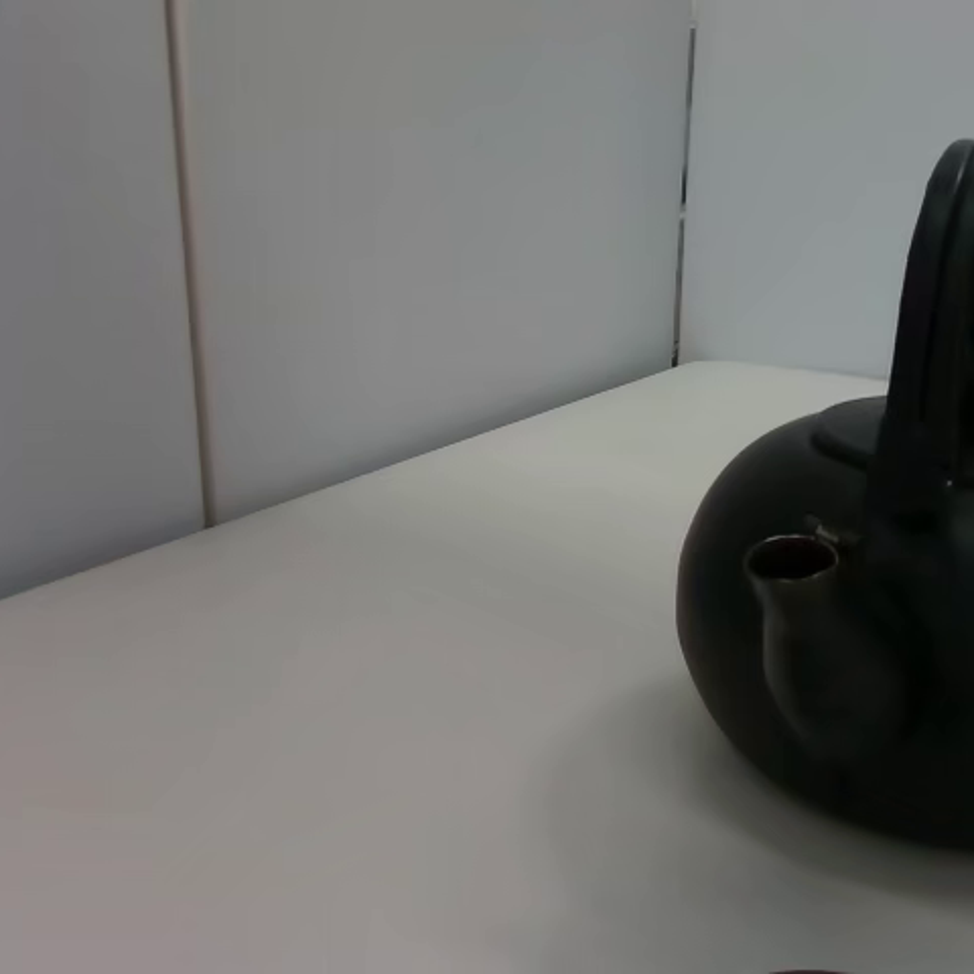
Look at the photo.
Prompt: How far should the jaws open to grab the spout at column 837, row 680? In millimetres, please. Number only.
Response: 22

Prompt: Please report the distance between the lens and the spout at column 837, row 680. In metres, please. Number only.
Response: 0.238

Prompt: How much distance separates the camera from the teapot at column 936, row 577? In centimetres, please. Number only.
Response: 25.1

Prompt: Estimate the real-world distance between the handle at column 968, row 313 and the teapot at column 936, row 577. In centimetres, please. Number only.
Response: 5.5

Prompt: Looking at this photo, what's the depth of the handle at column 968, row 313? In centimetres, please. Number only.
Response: 25.5

